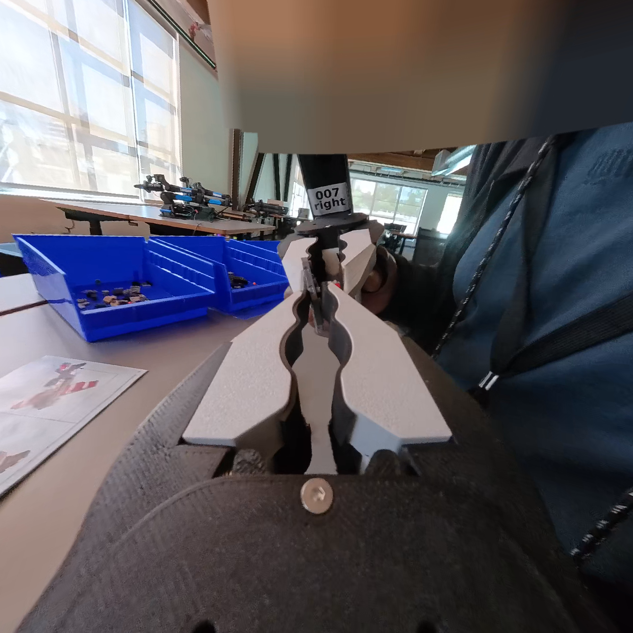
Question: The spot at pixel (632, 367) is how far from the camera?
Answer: 12.7cm

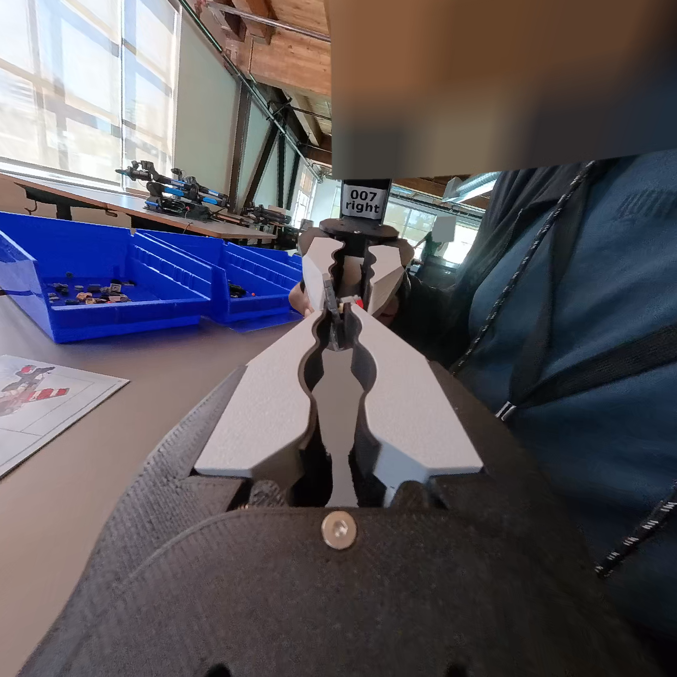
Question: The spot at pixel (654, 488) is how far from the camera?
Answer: 13.6cm

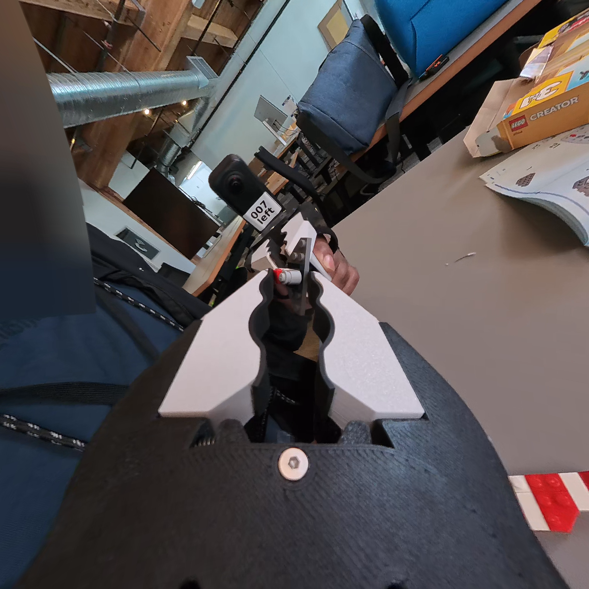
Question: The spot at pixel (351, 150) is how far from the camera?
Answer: 86.3cm

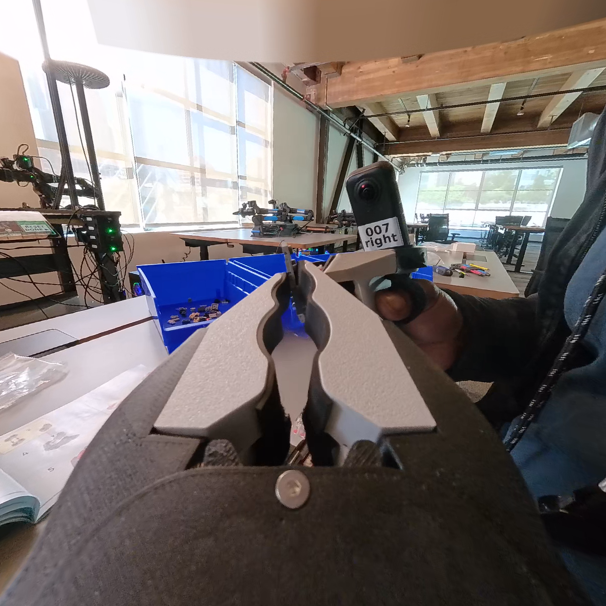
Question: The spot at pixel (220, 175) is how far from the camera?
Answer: 373.1cm

